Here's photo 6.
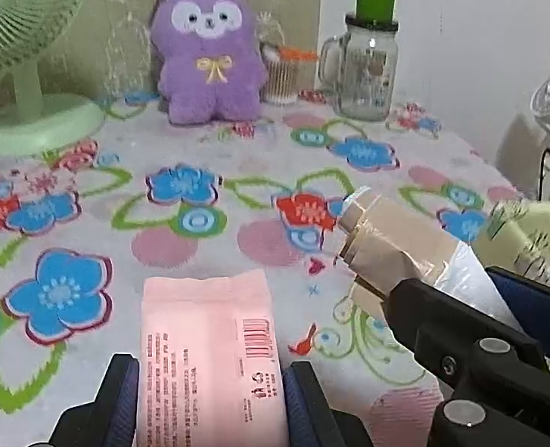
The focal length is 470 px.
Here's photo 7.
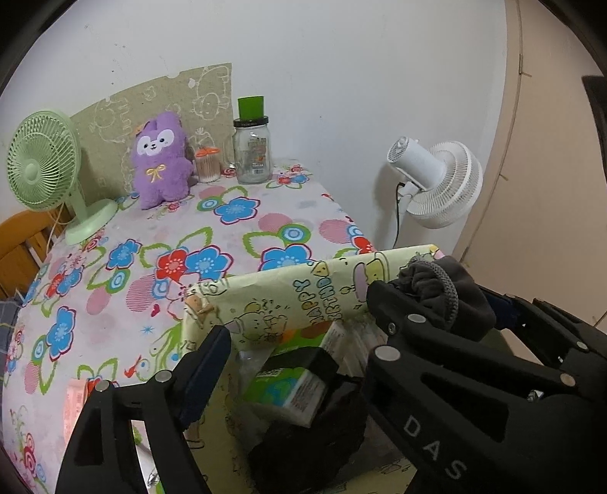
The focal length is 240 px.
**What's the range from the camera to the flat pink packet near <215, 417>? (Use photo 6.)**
10.7 cm

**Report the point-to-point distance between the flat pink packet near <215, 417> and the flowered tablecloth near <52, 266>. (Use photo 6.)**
26.9 cm

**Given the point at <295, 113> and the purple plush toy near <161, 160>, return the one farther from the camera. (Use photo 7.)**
the point at <295, 113>

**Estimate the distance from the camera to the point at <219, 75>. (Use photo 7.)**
41.9 cm

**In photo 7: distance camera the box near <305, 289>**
15.8 cm

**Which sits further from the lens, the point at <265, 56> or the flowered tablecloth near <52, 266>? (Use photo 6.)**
the point at <265, 56>

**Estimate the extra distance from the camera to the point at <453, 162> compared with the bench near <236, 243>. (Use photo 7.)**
19.2 cm

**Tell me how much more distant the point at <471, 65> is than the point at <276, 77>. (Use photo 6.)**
14.7 cm

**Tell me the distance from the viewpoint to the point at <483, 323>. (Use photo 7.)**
9.1 cm

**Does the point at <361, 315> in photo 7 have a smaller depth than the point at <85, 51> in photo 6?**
yes

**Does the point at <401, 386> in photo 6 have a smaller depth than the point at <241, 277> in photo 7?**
no

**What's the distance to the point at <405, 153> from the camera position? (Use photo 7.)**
52.1 cm

